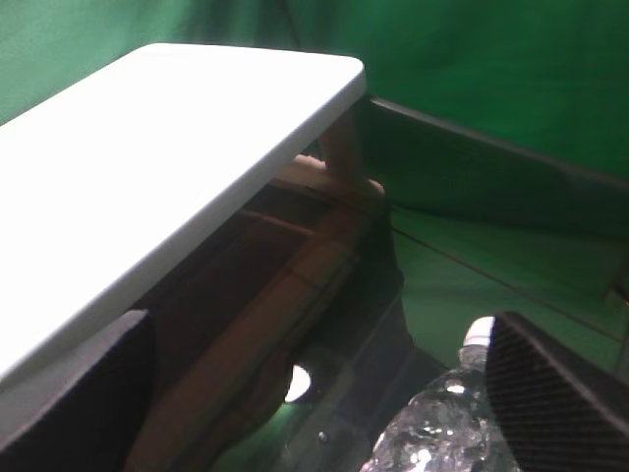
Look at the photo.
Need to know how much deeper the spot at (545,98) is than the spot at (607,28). 2.6 inches
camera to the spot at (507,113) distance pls 20.3 inches
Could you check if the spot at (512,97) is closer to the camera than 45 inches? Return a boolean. true
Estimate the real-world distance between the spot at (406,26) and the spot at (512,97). 5.6 inches
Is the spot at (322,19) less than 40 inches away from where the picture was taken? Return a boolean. true
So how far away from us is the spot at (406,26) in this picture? 21.5 inches
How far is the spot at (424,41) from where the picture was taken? 21.3 inches
